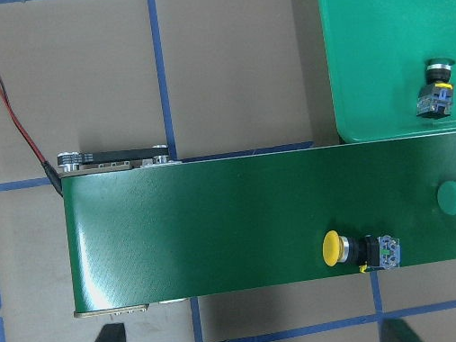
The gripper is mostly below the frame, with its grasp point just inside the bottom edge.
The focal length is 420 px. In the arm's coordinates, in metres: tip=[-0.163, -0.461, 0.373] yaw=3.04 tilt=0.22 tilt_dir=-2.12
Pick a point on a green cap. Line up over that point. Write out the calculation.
Green cap: pixel (450, 196)
Going straight down, the gripper lands at: (205, 255)
Offset right in the image ≈ 0.280 m
Offset up in the image ≈ 0.061 m
Image right, in the arm's axes = (cos(yaw), sin(yaw)) = (cos(3.04), sin(3.04)) = (-0.995, 0.101)
Image up, in the arm's axes = (-sin(yaw), cos(yaw)) = (-0.101, -0.995)
Move = offset right × image right + offset up × image up = 0.280 × (-0.995, 0.101) + 0.061 × (-0.101, -0.995) = (-0.285, -0.032) m
Goal = tip + move = (-0.163, -0.461) + (-0.285, -0.032) = (-0.448, -0.493) m
Distance to move = √((-0.285)² + (-0.032)²) = 0.287 m
Already lined up (within 0.02 m)? 0.287 ≥ 0.02, so no
